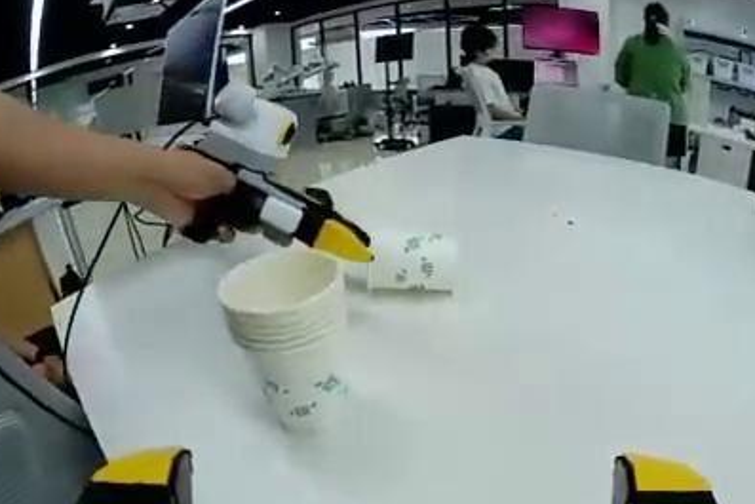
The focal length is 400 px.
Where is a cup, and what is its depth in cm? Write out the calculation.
Location: (269, 284)
Endpoints: (248, 353), (345, 325)
Span in pixels = √((345 − 248)² + (353 − 325)²) = 101 px
Actual span ≈ 5.8 cm
Depth = focal length × actual span / span in pixels = 400 × 5.8 / 101 = 23.0 cm
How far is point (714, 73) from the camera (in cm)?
311.3
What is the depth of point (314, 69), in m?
4.785
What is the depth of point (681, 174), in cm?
83.8
